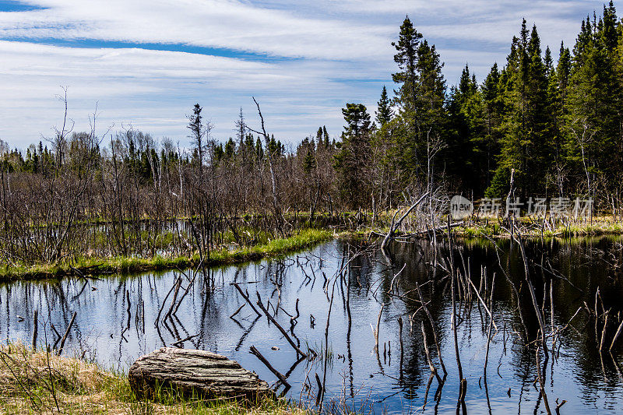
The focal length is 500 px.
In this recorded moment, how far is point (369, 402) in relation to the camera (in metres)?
9.08

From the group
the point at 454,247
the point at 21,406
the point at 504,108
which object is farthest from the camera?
the point at 504,108

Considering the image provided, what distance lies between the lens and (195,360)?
7.96m

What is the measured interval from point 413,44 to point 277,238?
2364 cm

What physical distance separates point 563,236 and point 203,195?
77.5 ft

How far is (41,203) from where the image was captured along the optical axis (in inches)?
1058

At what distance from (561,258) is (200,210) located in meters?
16.7

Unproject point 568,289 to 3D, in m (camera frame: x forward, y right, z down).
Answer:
(17.28, 8.88, 2.82)

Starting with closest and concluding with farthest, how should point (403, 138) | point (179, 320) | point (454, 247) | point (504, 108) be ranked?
point (179, 320)
point (454, 247)
point (403, 138)
point (504, 108)

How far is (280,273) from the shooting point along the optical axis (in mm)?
20953

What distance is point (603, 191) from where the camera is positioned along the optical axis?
43.8 metres

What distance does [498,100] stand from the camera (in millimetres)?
56344

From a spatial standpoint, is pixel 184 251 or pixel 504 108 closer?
pixel 184 251

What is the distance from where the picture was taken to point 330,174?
167 ft

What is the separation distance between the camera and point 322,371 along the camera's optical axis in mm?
10477

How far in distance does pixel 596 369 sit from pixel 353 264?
13958 millimetres

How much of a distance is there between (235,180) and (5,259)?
15.4m

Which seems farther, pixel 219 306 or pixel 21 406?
pixel 219 306

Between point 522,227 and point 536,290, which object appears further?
point 522,227

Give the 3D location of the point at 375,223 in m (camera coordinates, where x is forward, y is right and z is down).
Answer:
(36.06, 4.62, 1.12)

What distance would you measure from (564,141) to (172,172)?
47081mm

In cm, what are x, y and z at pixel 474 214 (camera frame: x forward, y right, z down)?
(4194, 1366, 59)

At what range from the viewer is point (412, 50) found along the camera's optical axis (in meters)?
42.8
